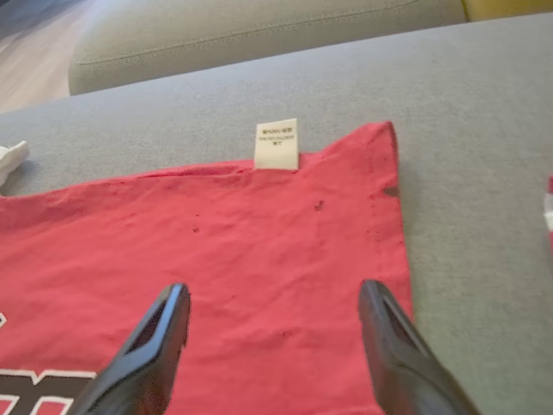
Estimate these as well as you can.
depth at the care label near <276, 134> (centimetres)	26
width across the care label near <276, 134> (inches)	1
